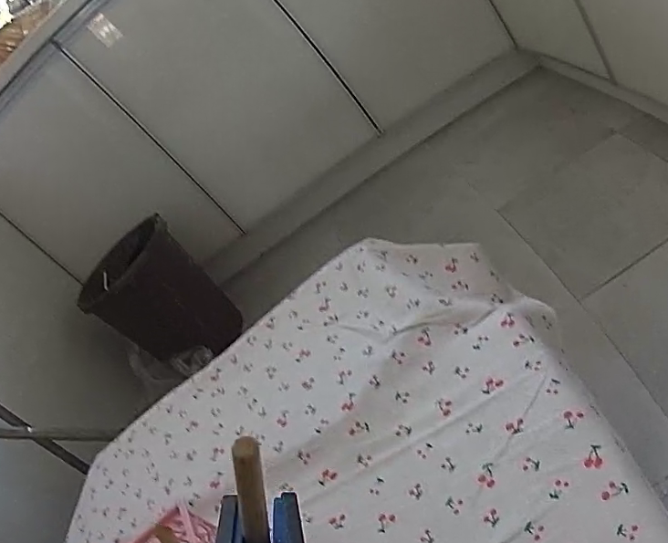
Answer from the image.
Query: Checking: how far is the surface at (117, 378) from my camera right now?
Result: 4.0 ft
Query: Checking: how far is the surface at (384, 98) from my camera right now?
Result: 4.1 ft
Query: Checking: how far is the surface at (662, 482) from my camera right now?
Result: 1.7 ft
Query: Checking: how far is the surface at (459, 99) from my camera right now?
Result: 4.2 ft
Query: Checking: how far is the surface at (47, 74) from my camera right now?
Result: 3.5 ft
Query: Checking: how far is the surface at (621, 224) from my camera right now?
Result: 2.6 ft
